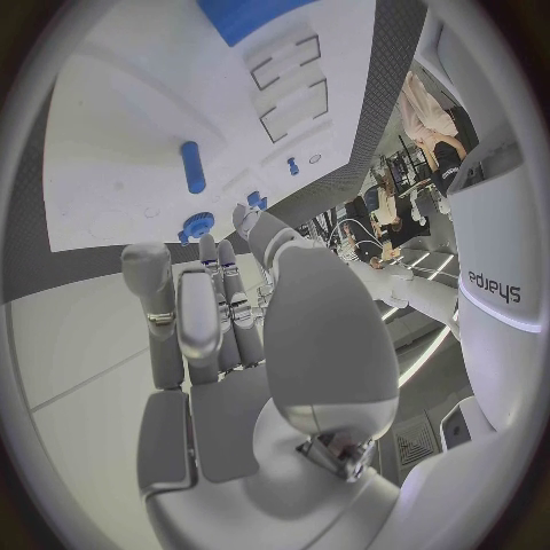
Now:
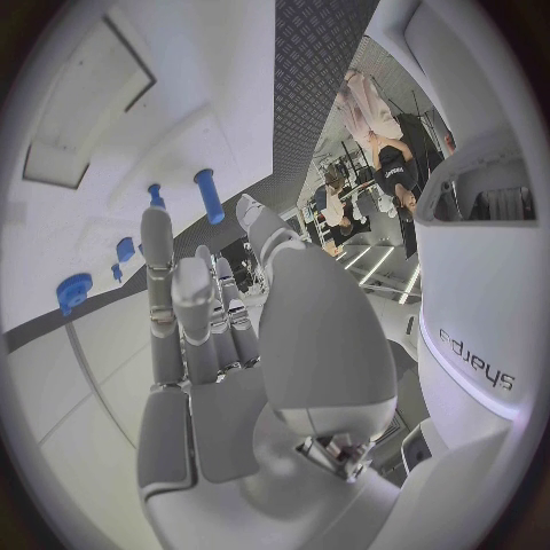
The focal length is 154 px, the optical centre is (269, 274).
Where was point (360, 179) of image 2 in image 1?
[419, 176]
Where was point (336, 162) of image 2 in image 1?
[394, 157]
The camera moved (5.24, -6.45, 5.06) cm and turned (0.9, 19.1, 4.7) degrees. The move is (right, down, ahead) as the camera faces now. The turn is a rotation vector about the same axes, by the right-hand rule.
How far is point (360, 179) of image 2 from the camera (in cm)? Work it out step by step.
Same point in image 1: (419, 176)
Lens distortion: too large to triangulate
Estimated depth: about 214.5 cm
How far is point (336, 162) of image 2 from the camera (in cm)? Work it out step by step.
Same point in image 1: (394, 157)
Lens distortion: too large to triangulate
Estimated depth: about 232.5 cm
